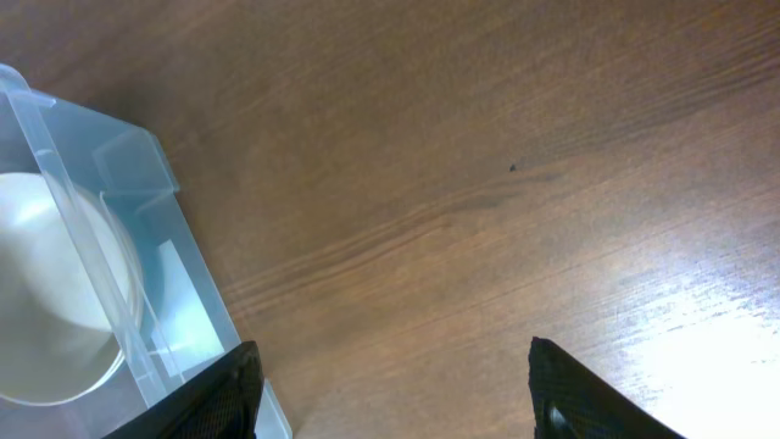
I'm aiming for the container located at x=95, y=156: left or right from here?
Left.

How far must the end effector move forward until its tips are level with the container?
223 mm.

